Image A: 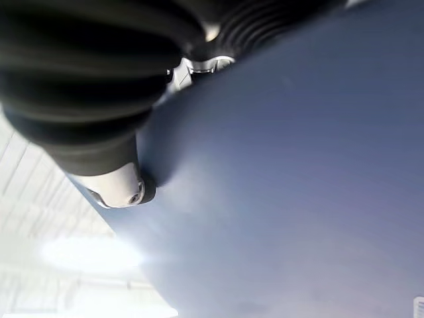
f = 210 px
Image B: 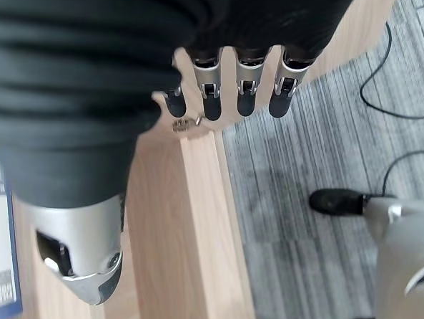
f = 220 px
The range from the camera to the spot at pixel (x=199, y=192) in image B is 24.5 inches.
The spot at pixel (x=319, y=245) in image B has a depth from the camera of 22.2 inches.
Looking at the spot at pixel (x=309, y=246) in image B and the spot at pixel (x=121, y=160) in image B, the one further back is the spot at pixel (x=309, y=246) in image B.
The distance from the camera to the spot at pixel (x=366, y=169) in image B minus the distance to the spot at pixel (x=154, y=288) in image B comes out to -4.5 inches.
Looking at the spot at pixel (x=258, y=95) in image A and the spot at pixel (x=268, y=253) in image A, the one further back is the spot at pixel (x=268, y=253) in image A.
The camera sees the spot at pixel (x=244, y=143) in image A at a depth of 3.9 inches.
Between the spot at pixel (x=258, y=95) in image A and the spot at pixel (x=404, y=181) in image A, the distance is 2.5 inches.
